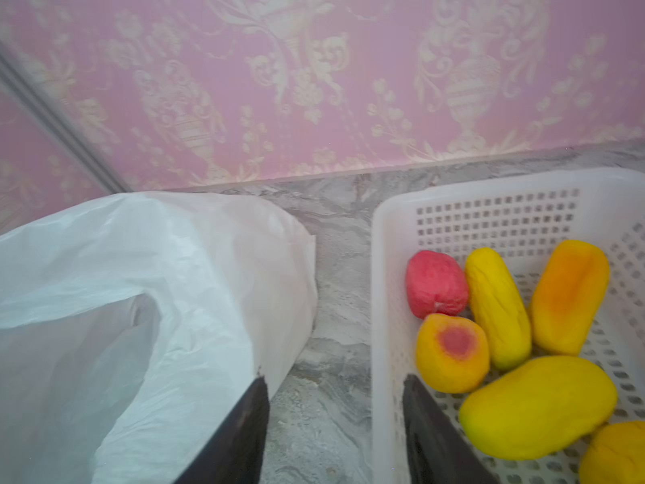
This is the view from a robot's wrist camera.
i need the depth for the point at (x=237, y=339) About 241 millimeters.
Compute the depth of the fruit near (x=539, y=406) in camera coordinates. I'd estimate 198 millimeters.
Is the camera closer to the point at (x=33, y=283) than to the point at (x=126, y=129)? yes
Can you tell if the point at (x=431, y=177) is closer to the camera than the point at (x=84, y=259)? no
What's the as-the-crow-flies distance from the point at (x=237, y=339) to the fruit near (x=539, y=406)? That's roughly 242 millimeters.
